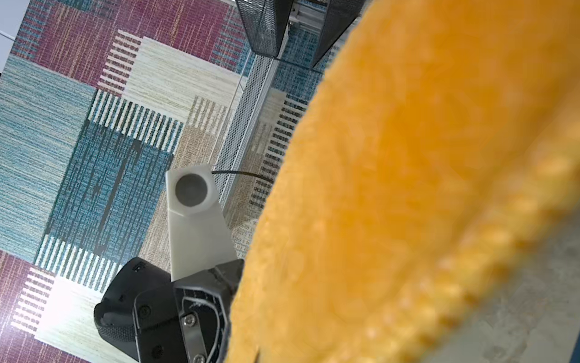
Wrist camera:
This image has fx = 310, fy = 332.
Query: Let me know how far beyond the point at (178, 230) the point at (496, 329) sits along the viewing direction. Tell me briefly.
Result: The point at (496, 329) is farther by 8.5 cm.
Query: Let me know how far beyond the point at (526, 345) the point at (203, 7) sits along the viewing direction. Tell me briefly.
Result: The point at (203, 7) is farther by 42.5 cm.
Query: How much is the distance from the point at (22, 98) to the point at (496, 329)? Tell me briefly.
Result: I'd say 94.9 cm.
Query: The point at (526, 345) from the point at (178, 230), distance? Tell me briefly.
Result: About 30.0 cm, straight-line.
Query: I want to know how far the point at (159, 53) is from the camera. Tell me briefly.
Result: It's roughly 69.2 cm from the lens.
